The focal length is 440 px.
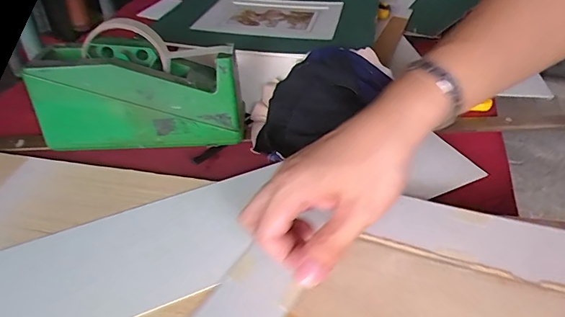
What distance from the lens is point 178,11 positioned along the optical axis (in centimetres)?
64.2

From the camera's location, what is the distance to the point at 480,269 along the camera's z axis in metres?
0.30

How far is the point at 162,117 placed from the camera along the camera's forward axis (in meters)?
0.44

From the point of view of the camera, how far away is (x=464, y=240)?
326 millimetres

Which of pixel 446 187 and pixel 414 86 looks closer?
pixel 414 86

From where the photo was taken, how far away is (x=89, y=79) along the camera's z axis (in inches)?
16.38

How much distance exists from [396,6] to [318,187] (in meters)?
0.53

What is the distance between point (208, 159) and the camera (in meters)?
0.45

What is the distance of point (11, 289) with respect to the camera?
0.37m

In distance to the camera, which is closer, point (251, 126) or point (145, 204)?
point (145, 204)

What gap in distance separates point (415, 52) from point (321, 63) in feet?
0.73

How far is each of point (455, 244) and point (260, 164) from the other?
7.69 inches

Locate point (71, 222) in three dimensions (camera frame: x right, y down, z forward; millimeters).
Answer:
(-184, 56, 383)

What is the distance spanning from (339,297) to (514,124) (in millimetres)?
323

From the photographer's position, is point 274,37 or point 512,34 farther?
point 274,37

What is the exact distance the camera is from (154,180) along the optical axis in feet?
1.38

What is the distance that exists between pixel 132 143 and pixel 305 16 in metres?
0.31

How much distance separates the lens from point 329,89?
47.9 cm

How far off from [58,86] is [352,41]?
374 mm

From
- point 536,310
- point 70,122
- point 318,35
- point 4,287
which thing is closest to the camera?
point 536,310

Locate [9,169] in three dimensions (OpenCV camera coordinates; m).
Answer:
(-0.278, 0.011, 0.447)

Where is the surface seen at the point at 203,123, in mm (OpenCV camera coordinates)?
(-80, -35, 443)

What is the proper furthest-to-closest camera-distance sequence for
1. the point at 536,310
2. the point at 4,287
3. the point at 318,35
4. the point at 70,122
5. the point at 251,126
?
the point at 318,35 → the point at 251,126 → the point at 70,122 → the point at 4,287 → the point at 536,310
